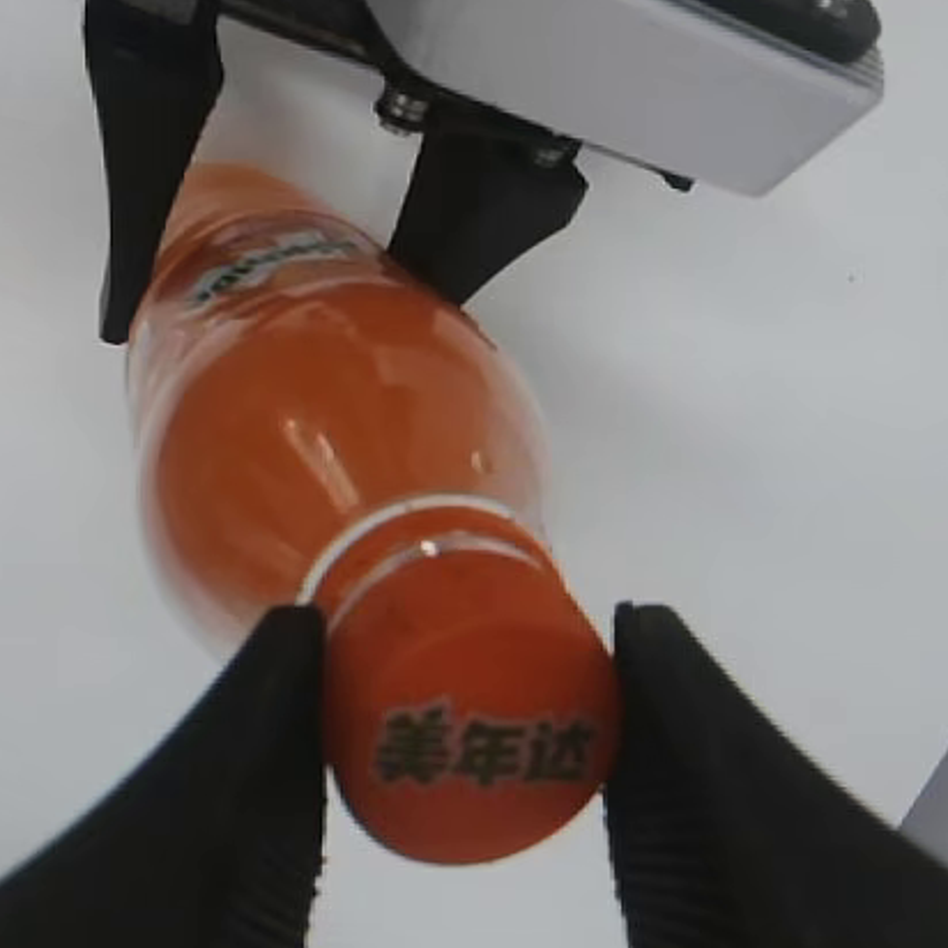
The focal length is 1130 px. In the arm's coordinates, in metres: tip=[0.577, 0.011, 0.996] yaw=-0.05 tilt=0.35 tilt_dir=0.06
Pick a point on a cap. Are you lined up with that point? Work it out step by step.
Cap: at (468, 721)
Spot straight below the gripper: (472, 698)
Gap right in the image ≈ -0.006 m
Gap up in the image ≈ 0.008 m (as if seen from straight overhead; perspective puts the point's pixel below the landing spot)
Image right, in the arm's axes = (cos(yaw), sin(yaw)) = (cos(-0.05), sin(-0.05)) = (0.999, -0.050)
Image up, in the arm's axes = (-sin(yaw), cos(yaw)) = (0.050, 0.999)
Move = gap right * image right + gap up * image up = -0.006 * (0.999, -0.050) + 0.008 * (0.050, 0.999) = (-0.006, 0.008) m
Goal = tip + move = (0.577, 0.011) + (-0.006, 0.008) = (0.571, 0.019) m
Distance to move = sqrt((-0.006)^2 + 0.008^2) = 0.010 m
Lined up (within 0.02 m)? 0.010 < 0.02, so yes
